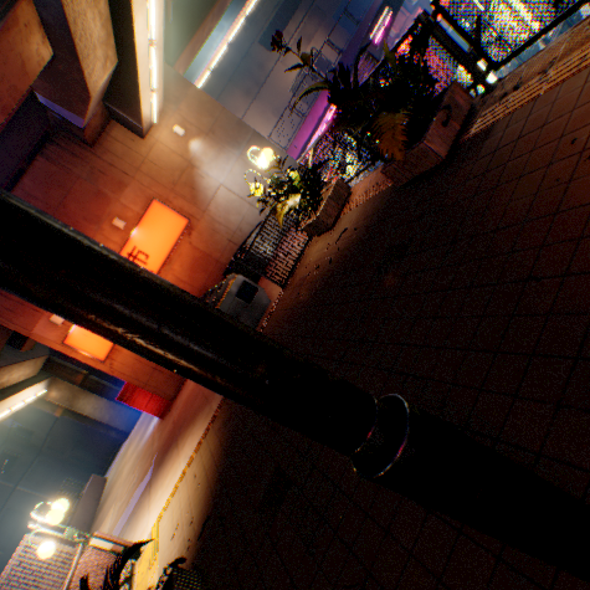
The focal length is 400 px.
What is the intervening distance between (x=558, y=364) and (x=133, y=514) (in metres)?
12.6

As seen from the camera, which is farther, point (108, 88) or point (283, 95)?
point (283, 95)

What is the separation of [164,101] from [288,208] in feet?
39.9

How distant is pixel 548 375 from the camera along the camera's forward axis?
223 cm

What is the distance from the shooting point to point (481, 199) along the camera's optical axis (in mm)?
3997

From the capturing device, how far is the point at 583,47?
12.7 ft

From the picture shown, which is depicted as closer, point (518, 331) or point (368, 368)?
point (518, 331)

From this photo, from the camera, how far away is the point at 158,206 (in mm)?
17028

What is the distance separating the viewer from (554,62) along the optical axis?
13.8ft

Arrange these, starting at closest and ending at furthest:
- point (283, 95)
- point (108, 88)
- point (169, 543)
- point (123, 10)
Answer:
1. point (169, 543)
2. point (123, 10)
3. point (108, 88)
4. point (283, 95)

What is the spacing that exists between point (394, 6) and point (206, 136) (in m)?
10.1

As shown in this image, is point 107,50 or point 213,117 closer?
point 107,50

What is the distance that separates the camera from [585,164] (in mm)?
2960

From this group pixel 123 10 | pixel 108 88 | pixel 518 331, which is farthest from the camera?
pixel 108 88

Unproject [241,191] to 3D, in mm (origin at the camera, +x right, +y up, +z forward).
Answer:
(-2314, 4472, 18366)

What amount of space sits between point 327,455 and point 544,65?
472cm

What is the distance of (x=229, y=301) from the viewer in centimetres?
995

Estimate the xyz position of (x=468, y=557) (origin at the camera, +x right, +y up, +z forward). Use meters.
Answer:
(0.96, -1.46, 2.02)

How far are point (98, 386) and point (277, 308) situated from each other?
78.8 ft

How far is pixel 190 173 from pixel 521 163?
52.3 ft

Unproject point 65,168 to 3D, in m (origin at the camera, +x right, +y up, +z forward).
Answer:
(-8.75, 4.74, 16.29)

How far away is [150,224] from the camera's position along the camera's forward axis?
16.9 meters

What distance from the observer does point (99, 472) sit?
3966 centimetres
